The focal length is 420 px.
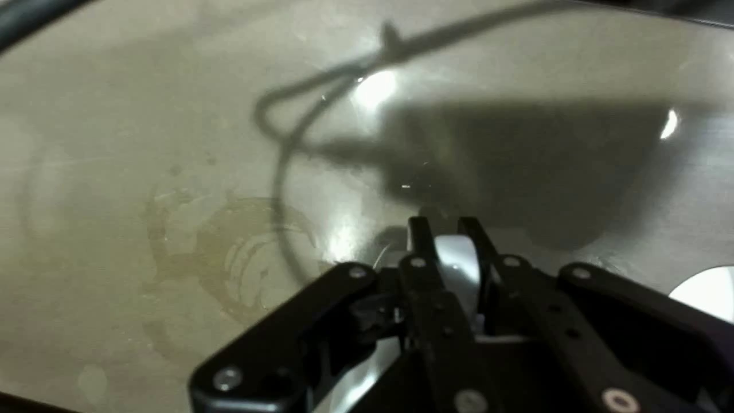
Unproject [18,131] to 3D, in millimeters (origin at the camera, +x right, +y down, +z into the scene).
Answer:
(-181, -39, 217)

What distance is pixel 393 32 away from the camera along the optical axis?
18.6 cm

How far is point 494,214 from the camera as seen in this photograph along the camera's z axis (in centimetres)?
19.6

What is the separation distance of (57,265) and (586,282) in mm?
257

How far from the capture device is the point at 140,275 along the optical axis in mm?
225

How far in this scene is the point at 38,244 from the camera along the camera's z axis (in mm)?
229

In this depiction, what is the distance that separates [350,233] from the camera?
206 mm

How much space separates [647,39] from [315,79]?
14.2 cm

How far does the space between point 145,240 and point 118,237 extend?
0.01 meters

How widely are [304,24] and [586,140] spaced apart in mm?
136

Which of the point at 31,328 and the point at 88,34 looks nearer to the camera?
the point at 88,34

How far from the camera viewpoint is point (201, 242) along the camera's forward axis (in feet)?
0.71

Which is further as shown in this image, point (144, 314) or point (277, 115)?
point (144, 314)

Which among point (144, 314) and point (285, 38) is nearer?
point (285, 38)

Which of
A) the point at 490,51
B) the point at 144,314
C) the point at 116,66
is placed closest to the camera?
the point at 490,51

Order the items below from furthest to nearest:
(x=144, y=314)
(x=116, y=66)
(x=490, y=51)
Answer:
(x=144, y=314) > (x=116, y=66) > (x=490, y=51)

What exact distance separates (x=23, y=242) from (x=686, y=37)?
1.100 feet

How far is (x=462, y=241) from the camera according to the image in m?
0.15

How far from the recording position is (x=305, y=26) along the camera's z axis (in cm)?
18.9

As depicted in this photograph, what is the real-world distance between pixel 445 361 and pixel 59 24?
23.6cm

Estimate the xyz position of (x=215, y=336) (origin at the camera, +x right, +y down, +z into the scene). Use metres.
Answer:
(-0.083, 0.070, 0.227)

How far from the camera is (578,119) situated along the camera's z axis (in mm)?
183

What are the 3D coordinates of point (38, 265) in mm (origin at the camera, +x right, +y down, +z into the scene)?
(-182, 32, 231)
